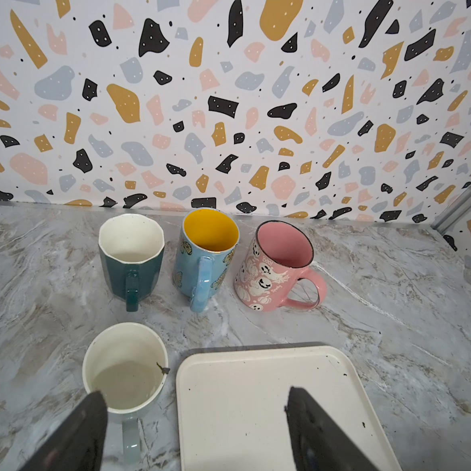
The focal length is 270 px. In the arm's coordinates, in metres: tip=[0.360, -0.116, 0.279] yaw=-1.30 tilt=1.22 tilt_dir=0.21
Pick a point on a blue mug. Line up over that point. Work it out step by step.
Blue mug: pixel (210, 234)
Spot straight below the gripper: below the image
Error right in the image: about 0.056 m
Error up in the image: about 0.284 m
Image right, in the arm's axes = (cos(yaw), sin(yaw)) = (cos(-1.30), sin(-1.30)) = (0.267, -0.964)
Image up, in the arm's axes = (-sin(yaw), cos(yaw)) = (0.964, 0.267)
Move = error right * image right + error up * image up = 0.056 * (0.267, -0.964) + 0.284 * (0.964, 0.267) = (0.289, 0.022) m
Goal = tip + move = (0.360, -0.116) + (0.289, 0.022) = (0.649, -0.094) m
Distance to move = sqrt(0.289^2 + 0.022^2) = 0.290 m
Lined up before the move (within 0.02 m)? 0.290 >= 0.02, so no
